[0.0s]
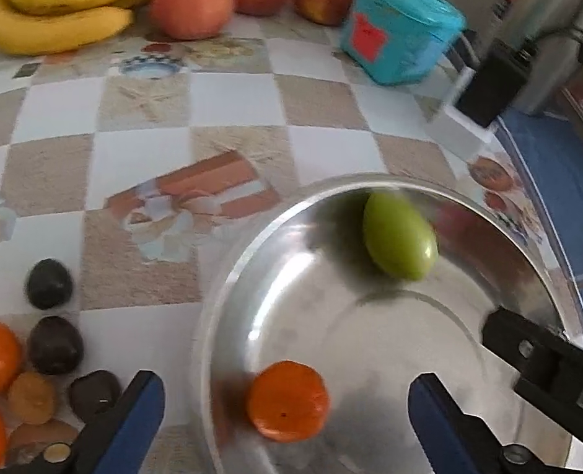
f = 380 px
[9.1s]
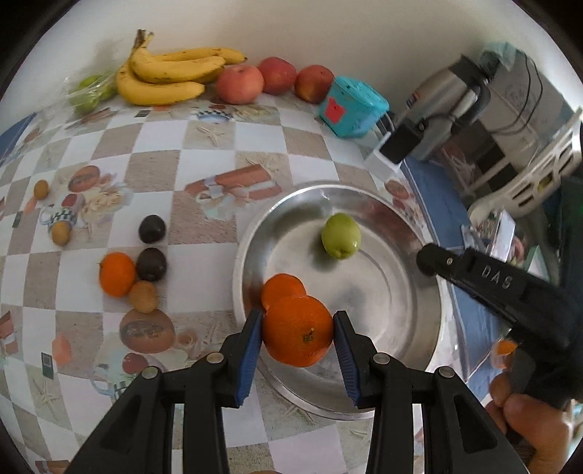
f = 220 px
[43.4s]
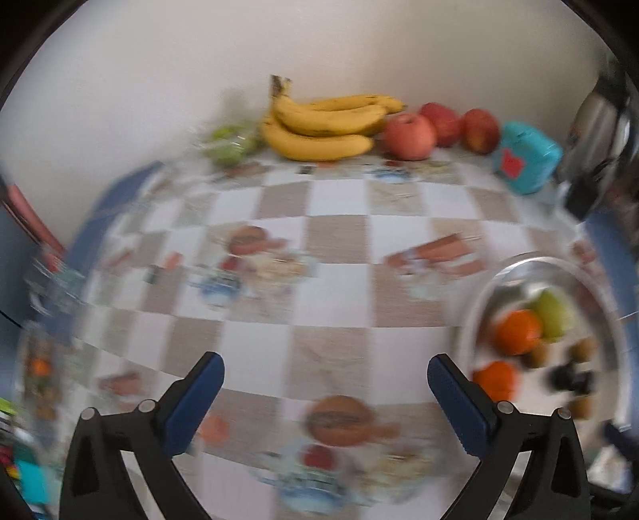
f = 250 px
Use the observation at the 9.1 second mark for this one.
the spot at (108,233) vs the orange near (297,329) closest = orange near (297,329)
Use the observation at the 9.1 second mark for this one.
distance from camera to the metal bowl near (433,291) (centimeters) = 22.8
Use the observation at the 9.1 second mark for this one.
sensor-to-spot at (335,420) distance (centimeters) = 16.6
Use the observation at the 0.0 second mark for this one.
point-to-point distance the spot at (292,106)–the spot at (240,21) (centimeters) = 13.7
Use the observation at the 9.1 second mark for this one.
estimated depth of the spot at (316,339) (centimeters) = 10.4
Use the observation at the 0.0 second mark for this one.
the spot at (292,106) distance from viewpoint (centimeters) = 27.2
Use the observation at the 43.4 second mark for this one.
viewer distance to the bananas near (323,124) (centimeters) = 27.5
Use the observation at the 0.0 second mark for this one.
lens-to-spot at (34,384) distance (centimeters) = 13.1
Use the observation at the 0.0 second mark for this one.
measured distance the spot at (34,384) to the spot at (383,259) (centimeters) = 18.8
